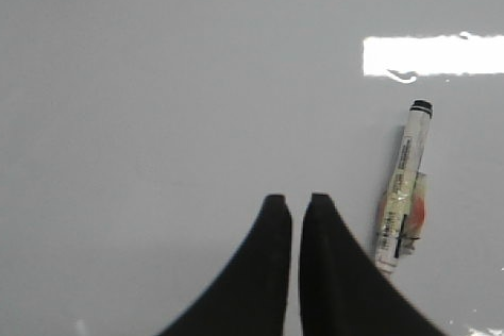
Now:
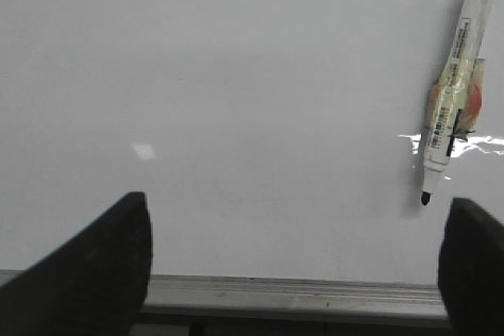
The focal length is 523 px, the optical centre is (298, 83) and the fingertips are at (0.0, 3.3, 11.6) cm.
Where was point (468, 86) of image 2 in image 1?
[412, 195]
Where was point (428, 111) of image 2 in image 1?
[378, 219]
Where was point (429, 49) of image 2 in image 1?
[378, 166]
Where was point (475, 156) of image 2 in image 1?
[422, 262]
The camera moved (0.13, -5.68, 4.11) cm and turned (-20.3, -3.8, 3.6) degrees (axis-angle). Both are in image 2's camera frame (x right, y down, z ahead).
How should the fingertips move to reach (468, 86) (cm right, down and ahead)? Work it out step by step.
Same point in image 1: (412, 195)
Lens distortion: small
Corrected for the turn = (412, 195) rotated by (20.3, 3.8, -3.6) degrees = (449, -1)
Parallax in y = -1 − 86 = -87 px
Pixels from centre = -1 − 83 = -84 px
Depth = (focal length × move down − pixels from centre × move ahead) ÷ parallax = (523 × (-5.68) − (-84) × 4.11) ÷ (-87) = (-2970.64 − (-345.24)) ÷ (-87) = -2625.4 ÷ (-87) = 30.2 cm
Right of the camera = (x − centre x) × depth ÷ focal length = (468 − 298) × 30.2 ÷ 523 = 9.8 cm
Down from the camera = (y − centre y) × depth ÷ focal length = (86 − 83) × 30.2 ÷ 523 = 0.2 cm
Offset = (right, down, depth) − fingertips = (9.8, 0.2, 30.2) − (0.0, 3.3, 11.6) = (9.8, -3.1, 18.6) cm
Between the fingers? no
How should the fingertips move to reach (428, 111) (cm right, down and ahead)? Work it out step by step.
Same point in image 1: (378, 219)
Lens distortion: small
Corrected for the turn = (378, 219) rotated by (20.3, 3.8, -3.6) degrees = (414, 25)
Parallax in y = 25 − 111 = -86 px
Pixels from centre = 25 − 83 = -58 px
Depth = (focal length × move down − pixels from centre × move ahead) ÷ parallax = (523 × (-5.68) − (-58) × 4.11) ÷ (-86) = (-2970.64 − (-238.38)) ÷ (-86) = -2732.26 ÷ (-86) = 31.8 cm
Right of the camera = (x − centre x) × depth ÷ focal length = (428 − 298) × 31.8 ÷ 523 = 7.9 cm
Down from the camera = (y − centre y) × depth ÷ focal length = (111 − 83) × 31.8 ÷ 523 = 1.7 cm
Offset = (right, down, depth) − fingertips = (7.9, 1.7, 31.8) − (0.0, 3.3, 11.6) = (7.9, -1.6, 20.2) cm
Between the fingers? no
